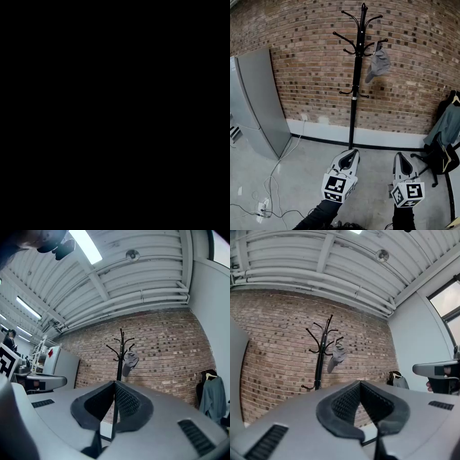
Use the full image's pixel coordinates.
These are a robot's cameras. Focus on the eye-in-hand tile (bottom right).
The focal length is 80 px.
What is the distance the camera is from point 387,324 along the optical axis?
6.013ft

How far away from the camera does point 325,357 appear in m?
1.026

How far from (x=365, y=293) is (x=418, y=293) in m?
1.234

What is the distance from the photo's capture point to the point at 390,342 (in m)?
1.599

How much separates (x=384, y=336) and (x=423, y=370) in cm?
168.1

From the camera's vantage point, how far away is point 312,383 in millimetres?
856

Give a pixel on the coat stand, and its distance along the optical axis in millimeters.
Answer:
(320, 358), 702 millimeters

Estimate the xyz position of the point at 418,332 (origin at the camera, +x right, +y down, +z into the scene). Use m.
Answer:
(1.393, -0.236, 1.039)

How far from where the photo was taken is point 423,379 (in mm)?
818

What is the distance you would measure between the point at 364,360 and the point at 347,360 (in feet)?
0.977

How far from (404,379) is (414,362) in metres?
0.395

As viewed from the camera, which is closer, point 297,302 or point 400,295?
point 297,302

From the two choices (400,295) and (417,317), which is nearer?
(417,317)

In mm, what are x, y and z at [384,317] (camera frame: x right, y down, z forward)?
(1103, -783, 1896)

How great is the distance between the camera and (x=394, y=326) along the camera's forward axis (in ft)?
5.371

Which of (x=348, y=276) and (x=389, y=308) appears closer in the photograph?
(x=348, y=276)

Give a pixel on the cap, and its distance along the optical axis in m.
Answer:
(336,358), 0.606 m

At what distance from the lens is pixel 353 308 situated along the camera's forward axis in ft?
5.195

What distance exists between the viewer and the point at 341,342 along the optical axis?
1.188 metres
